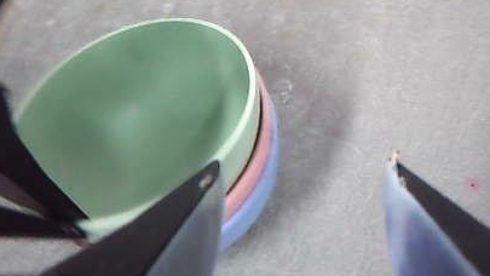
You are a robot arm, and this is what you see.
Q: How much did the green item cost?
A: Can't tell from the photo
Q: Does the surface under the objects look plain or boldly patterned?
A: Mostly plain, with faint marks
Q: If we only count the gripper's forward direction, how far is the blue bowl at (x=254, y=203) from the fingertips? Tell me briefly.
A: Roughly 151 mm.
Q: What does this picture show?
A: A stack of green, pink and blue bowls sits on a grey surface, with parts of a gripper in view at the edges.
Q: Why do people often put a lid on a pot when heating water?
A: A lid keeps heat in, so the water boils faster.
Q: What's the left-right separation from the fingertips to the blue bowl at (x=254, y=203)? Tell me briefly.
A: 29 mm left, more or less.
